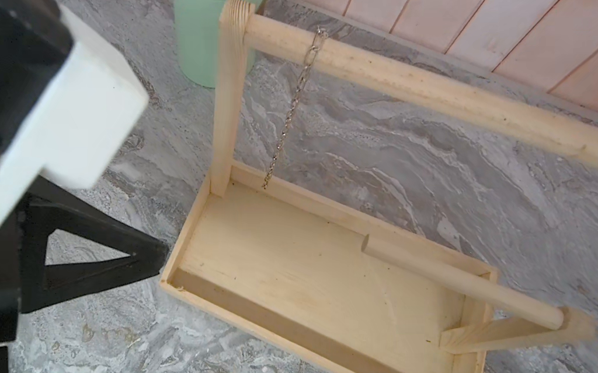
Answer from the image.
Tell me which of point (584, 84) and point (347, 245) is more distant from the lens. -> point (584, 84)
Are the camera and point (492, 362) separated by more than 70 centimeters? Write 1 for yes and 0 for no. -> 0
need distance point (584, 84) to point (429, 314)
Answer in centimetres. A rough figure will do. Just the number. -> 35
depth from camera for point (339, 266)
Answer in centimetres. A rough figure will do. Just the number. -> 45
